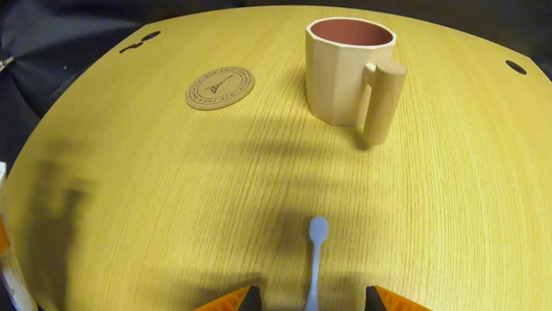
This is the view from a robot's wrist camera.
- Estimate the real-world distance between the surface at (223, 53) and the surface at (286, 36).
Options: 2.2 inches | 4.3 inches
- 4.3 inches
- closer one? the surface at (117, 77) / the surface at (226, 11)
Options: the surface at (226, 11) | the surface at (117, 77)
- the surface at (117, 77)
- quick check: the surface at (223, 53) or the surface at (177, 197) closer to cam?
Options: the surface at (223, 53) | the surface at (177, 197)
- the surface at (177, 197)
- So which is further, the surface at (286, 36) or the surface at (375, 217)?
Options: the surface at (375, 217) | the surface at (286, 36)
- the surface at (286, 36)
